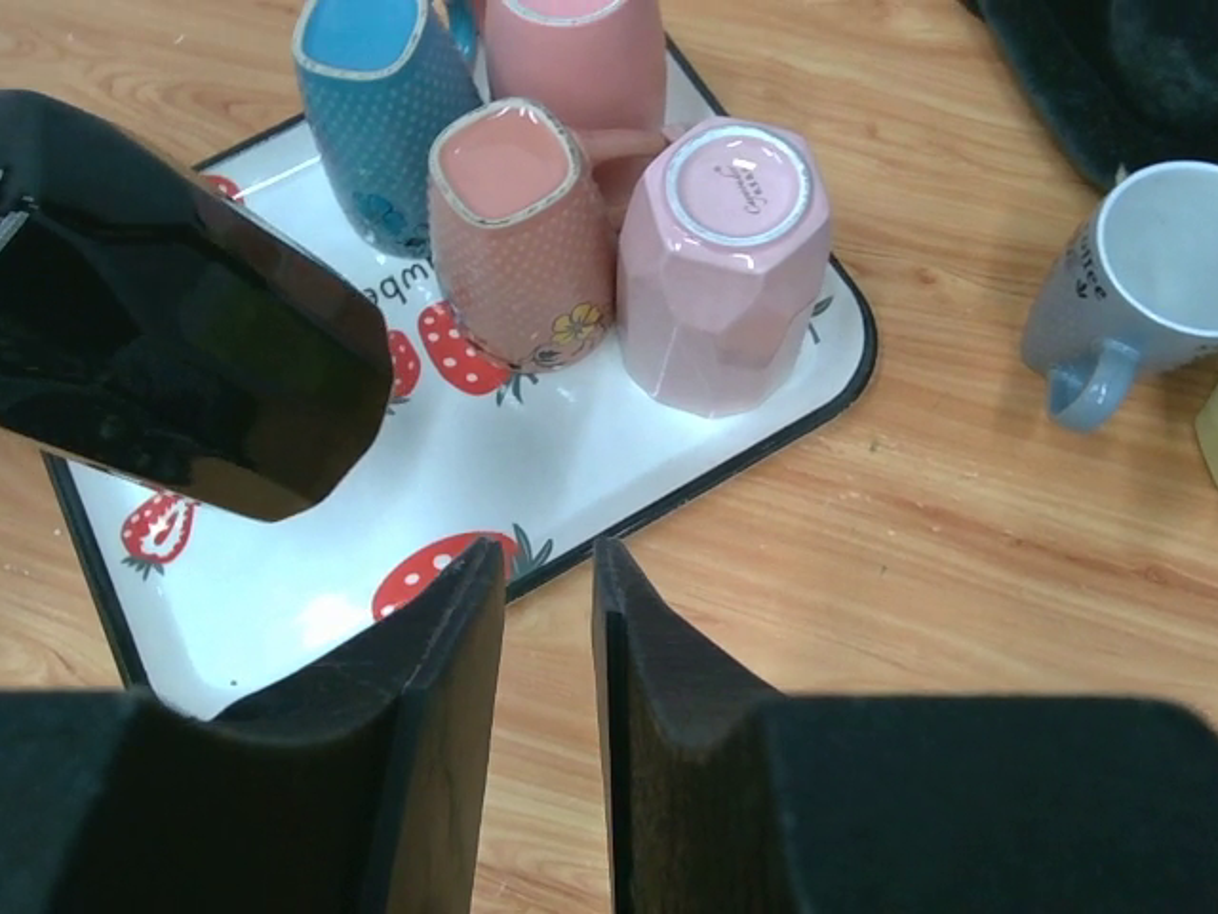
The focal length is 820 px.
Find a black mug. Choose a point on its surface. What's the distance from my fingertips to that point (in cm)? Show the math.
Where the fingertips would meet: pixel (546, 560), depth: about 14.9 cm
Black mug: pixel (78, 294), depth: about 17.0 cm
Ahead = object depth - fingertip depth = 17.0 - 14.9 = 2.1 cm
Right of the fingertips: about -9.9 cm
Down from the fingertips: about -5.3 cm
Straight-line distance = sqrt(ahead^2 + right^2 + down^2) = sqrt(2.1^2 + (-9.9)^2 + (-5.3)^2) = 11.4 cm
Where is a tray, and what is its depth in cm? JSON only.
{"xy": [543, 461], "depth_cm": 36.4}
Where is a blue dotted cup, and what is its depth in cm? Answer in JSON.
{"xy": [381, 61], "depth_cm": 30.3}
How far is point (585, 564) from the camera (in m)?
0.352
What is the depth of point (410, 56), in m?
0.304
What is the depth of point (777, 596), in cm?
34.5
